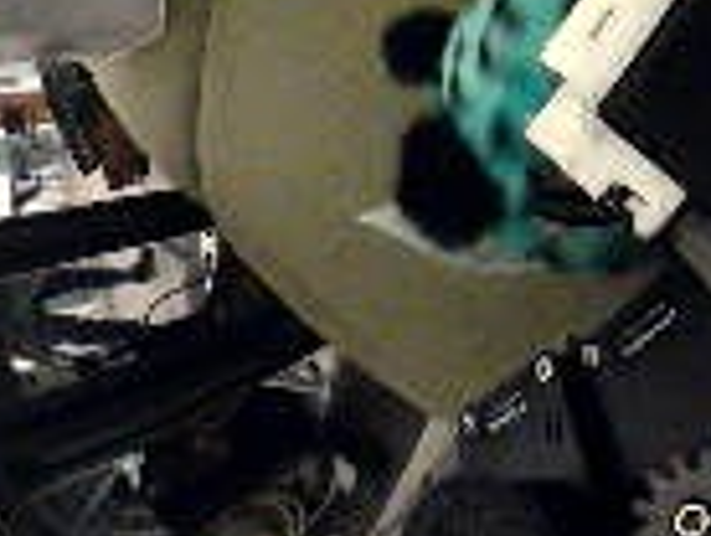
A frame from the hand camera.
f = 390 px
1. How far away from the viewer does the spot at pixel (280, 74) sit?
Around 8.1 inches.
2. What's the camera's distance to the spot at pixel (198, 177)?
Around 13.5 inches.
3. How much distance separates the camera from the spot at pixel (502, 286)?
Around 6.2 inches.
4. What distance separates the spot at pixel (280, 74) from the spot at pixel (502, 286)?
Around 6.5 inches.
